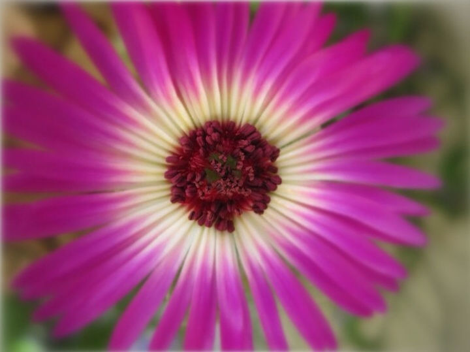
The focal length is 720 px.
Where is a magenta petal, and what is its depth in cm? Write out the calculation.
Position in the image: (373, 174)
Edges: (312, 167), (440, 183)
Apparent size = √((440 − 312)² + (183 − 167)²) = 129 px
True size ≈ 1.1 cm
Distance = focal length × true size / apparent size = 720 × 1.1 / 129 = 6.1 cm
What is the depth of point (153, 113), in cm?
6.1
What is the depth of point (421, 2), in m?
0.08
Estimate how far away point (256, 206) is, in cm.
6.3
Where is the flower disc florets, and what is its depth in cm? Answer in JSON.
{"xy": [223, 173], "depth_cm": 6.2}
